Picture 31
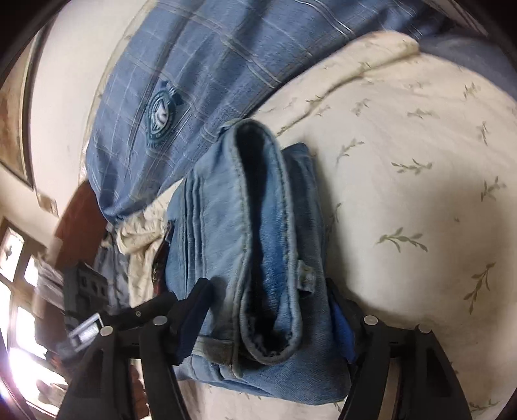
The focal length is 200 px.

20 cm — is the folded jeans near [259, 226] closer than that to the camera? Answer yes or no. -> Yes.
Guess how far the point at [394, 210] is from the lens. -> Around 9.1 cm.
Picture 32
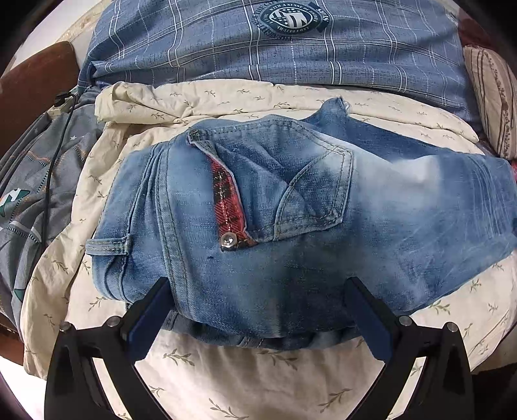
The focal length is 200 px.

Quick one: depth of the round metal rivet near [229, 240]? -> Around 11.4 cm.
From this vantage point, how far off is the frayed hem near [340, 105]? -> Around 18.5 cm.
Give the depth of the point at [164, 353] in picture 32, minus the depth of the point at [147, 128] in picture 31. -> -28.5 cm.
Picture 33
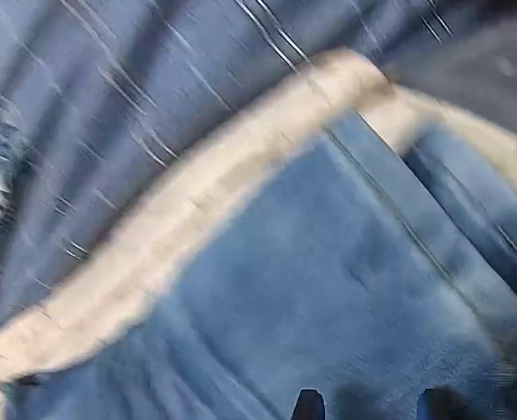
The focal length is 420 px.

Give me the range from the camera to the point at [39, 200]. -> Around 48.3 cm.
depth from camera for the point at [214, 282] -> Around 18.6 cm.
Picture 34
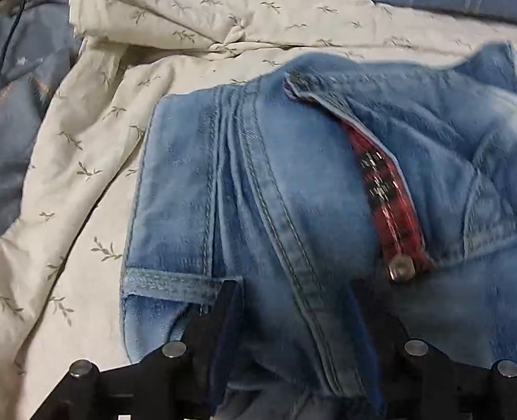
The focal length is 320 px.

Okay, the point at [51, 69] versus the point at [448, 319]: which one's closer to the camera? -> The point at [448, 319].
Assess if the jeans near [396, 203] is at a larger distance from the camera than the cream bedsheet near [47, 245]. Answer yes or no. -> No.
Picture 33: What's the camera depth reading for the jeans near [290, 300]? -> Around 15.8 cm.
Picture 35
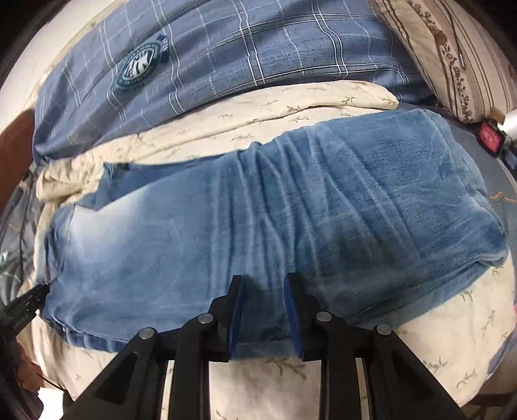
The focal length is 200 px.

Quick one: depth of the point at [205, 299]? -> Around 11.8 cm.
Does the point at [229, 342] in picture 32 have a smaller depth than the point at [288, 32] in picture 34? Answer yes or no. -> Yes.
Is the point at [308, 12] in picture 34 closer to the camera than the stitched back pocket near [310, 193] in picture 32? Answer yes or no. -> No.
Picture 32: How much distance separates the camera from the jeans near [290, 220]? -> Around 12.0 cm.
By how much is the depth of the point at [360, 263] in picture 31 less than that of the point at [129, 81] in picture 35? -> 16.1 cm.
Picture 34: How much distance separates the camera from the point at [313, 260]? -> Around 10.6 cm.
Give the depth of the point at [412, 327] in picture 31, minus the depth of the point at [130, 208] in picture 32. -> -6.4 cm.
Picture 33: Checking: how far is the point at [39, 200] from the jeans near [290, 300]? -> Around 44.0 cm.
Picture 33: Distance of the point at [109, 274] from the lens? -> Around 39.0 cm.
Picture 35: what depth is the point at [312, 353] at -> Around 6.3 cm.
